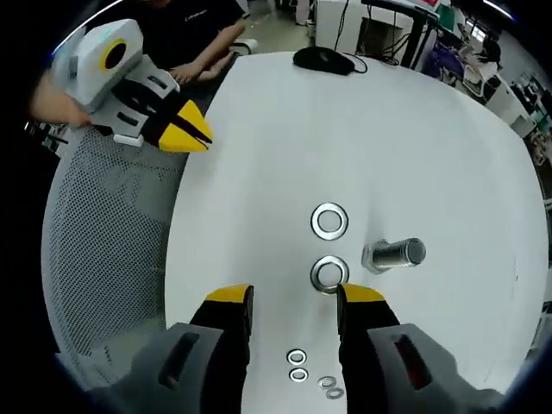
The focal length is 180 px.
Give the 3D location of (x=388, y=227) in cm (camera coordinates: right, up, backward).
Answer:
(10.4, -2.2, -16.4)

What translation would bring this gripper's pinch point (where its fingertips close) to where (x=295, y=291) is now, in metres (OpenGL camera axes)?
(-0.003, -0.023, -0.025)

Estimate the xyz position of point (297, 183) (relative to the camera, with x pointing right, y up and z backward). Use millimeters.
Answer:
(11, 23, -187)

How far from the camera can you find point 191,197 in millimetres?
193

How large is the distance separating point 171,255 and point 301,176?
0.565 ft

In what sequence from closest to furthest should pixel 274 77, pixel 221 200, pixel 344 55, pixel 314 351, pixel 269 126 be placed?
pixel 314 351 → pixel 221 200 → pixel 269 126 → pixel 274 77 → pixel 344 55

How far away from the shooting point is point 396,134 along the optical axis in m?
0.20

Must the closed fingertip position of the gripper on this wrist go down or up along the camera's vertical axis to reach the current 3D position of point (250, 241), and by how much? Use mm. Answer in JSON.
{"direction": "up", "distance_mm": 21}

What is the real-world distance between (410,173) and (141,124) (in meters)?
0.29

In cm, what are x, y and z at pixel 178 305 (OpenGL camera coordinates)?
(-11.9, -11.1, -15.4)

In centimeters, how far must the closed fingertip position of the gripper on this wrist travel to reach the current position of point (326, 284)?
3.9

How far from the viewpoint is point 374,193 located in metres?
0.18

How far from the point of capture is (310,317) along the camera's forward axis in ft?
0.47

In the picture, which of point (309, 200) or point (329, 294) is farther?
point (309, 200)

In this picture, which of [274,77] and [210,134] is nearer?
[210,134]

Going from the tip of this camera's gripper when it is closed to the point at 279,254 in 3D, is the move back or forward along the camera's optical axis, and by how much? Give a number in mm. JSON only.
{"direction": "forward", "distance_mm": 38}

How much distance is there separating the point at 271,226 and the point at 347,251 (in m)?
0.08

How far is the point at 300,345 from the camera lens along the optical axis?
0.443 ft

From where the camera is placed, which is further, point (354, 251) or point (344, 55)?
point (344, 55)

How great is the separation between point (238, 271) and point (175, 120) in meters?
0.15

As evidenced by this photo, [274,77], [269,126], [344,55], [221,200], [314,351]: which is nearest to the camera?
[314,351]

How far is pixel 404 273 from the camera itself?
147 millimetres

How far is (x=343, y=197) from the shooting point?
0.18 m

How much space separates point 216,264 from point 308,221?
0.330 feet

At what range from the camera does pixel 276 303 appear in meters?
0.15

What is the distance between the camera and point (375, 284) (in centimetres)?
14.7

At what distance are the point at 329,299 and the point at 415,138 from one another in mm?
235
